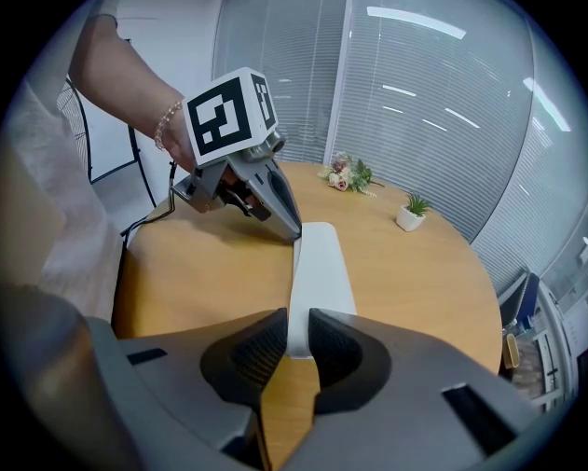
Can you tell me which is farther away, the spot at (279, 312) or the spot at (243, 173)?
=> spot at (243, 173)
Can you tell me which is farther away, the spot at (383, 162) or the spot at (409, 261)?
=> spot at (383, 162)
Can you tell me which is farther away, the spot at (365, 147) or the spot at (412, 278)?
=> spot at (365, 147)
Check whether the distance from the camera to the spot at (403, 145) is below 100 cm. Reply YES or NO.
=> YES
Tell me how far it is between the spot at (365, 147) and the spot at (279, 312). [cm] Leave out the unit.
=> 89.7
